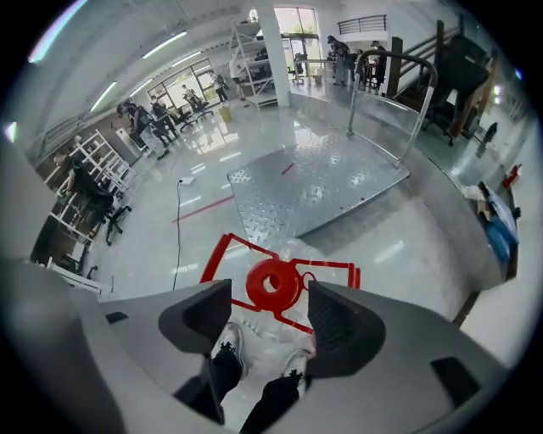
[request] Guess how far point (x=312, y=214) is from the lens. Measure in centimeters. Return JSON.
[reply] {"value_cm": 52.9}
[request] Which is at a greater distance from the camera, point (x=209, y=138) or point (x=380, y=268)? Return JSON.
[reply] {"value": "point (x=209, y=138)"}
[request] What distance separates point (x=194, y=186) from the camera, in centimeters? Return JSON.
[reply] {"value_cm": 115.7}
[request] Checking: how far is point (x=209, y=138) from point (x=197, y=191), in centimeters? Return JSON.
[reply] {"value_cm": 142.0}
